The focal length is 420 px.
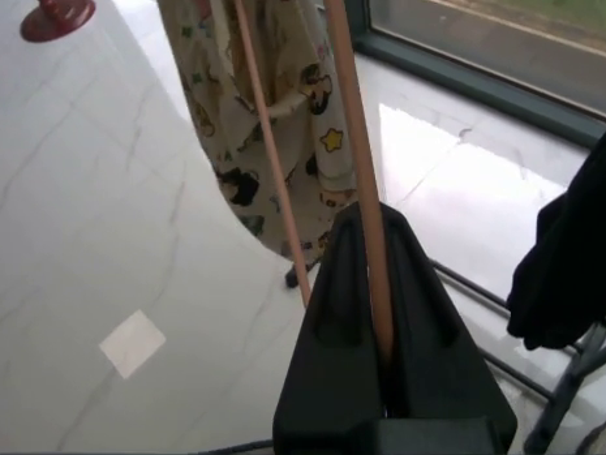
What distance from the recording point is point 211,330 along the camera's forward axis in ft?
3.758

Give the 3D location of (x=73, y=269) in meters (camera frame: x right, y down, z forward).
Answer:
(-0.684, 0.125, 1.301)

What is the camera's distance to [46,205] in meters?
1.454

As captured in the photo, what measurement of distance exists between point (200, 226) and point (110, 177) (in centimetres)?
41.2

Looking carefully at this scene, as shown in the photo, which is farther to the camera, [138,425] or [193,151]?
[193,151]

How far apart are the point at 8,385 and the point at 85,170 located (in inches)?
28.54

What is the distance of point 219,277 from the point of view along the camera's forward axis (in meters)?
1.225

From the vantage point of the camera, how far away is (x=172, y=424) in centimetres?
102.8

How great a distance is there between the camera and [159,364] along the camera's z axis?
3.647 feet

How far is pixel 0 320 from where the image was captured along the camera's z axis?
1244 mm

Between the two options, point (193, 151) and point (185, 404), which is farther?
point (193, 151)

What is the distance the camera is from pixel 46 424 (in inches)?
42.16

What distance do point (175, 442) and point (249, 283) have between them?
0.425 metres

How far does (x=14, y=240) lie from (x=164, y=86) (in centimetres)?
78.4

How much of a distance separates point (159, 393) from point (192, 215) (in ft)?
1.749

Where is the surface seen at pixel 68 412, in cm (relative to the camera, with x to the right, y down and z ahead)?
(-58.3, 46.2, 108.0)

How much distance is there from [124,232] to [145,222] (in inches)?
2.72

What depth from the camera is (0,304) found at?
1.270m

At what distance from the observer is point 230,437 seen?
99.2cm

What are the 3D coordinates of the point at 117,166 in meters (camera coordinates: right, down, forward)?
(-0.643, -0.214, 1.513)

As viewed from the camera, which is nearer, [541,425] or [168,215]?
[541,425]
